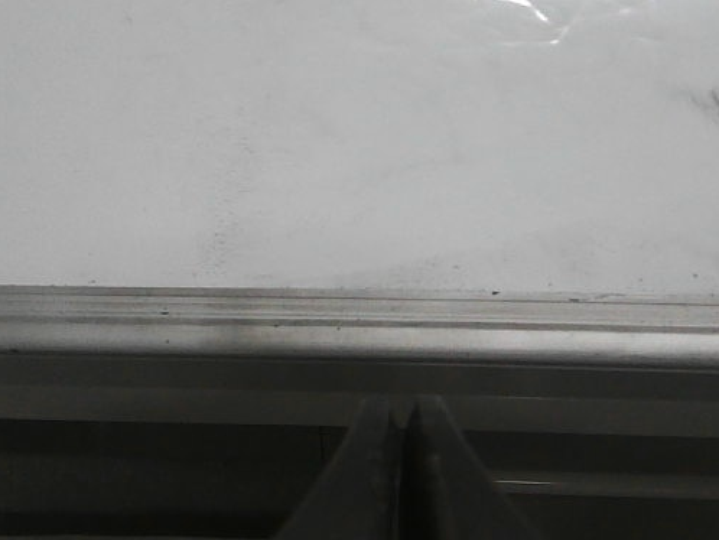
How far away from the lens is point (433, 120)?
21.0 cm

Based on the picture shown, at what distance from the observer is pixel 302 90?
0.708 ft

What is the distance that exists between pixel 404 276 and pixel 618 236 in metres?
0.062

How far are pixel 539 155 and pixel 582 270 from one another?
36 mm

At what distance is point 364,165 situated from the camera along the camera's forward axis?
211 mm

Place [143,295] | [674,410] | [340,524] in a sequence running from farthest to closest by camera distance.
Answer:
[143,295] → [674,410] → [340,524]

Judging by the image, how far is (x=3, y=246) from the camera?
223 millimetres

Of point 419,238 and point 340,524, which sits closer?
point 340,524

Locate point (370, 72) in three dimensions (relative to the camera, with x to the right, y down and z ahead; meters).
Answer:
(0.003, -0.060, 0.214)

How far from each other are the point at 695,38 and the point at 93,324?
0.195 m

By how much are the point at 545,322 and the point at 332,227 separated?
0.068m

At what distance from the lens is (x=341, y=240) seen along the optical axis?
21.0 centimetres

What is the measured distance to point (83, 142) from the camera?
222mm

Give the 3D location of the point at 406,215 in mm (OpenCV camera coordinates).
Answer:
(14, -16, 209)

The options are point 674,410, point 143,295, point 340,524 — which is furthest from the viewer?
point 143,295

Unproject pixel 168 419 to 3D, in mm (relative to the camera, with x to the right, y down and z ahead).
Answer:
(-57, 44, 219)

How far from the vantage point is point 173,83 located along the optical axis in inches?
8.68

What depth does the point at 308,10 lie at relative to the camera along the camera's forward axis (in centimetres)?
21.7

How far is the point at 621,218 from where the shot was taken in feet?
0.658

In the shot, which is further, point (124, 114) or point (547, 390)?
point (124, 114)

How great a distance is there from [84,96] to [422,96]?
104 mm

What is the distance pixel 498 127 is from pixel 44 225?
14.0cm

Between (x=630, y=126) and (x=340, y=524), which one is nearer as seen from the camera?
(x=340, y=524)
